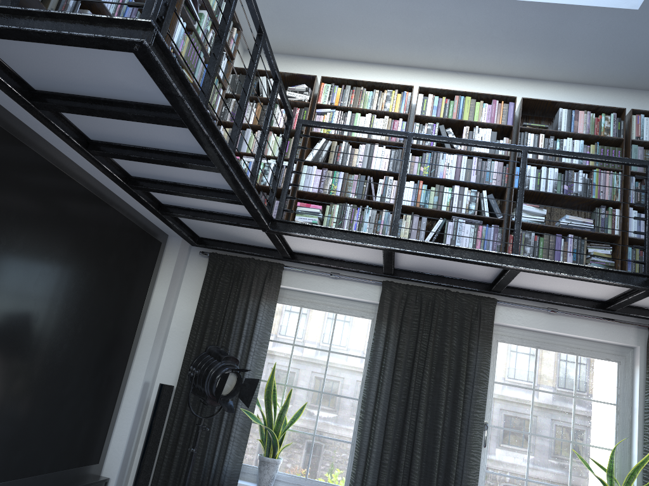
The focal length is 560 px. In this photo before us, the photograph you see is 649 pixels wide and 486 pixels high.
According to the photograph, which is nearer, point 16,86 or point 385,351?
point 16,86

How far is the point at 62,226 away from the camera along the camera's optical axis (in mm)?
3393

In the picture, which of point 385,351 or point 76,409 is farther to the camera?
point 385,351

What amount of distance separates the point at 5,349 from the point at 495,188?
372 centimetres

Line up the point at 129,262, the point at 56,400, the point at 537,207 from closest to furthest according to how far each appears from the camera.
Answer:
1. the point at 56,400
2. the point at 129,262
3. the point at 537,207

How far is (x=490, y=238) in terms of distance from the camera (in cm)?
457

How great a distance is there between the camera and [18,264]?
3061 millimetres

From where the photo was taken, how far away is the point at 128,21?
6.61ft

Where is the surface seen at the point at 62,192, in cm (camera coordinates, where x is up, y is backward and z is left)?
(17, -334, 156)

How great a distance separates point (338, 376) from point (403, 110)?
2.40 meters

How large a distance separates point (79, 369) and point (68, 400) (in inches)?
8.2

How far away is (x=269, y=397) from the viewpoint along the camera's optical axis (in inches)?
173

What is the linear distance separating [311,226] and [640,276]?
2231mm

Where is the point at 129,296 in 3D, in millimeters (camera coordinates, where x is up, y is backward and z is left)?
(-588, -4342, 1507)

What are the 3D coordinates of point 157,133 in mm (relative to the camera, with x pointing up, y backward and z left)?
(457, -2937, 873)

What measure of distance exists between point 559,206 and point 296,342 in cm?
255

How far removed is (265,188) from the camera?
16.2ft

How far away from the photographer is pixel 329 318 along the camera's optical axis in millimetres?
4917

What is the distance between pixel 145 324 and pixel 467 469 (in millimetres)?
2778

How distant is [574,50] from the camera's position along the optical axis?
4.77 meters

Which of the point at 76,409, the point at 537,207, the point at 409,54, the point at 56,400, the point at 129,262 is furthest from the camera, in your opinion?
the point at 409,54

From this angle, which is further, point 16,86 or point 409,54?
point 409,54

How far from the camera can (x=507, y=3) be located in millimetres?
4396
